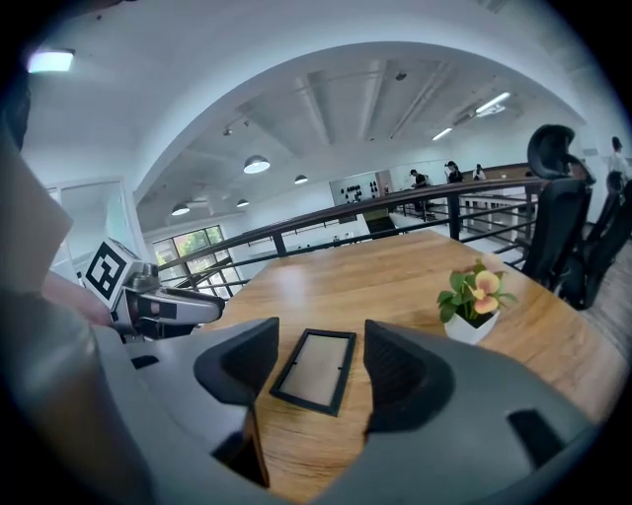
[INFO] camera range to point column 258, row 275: 0.74 m
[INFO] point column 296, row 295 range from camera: 0.48 m
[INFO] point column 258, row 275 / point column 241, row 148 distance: 4.15 m
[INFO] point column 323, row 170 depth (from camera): 5.40 m
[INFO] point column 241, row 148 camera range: 3.27 m
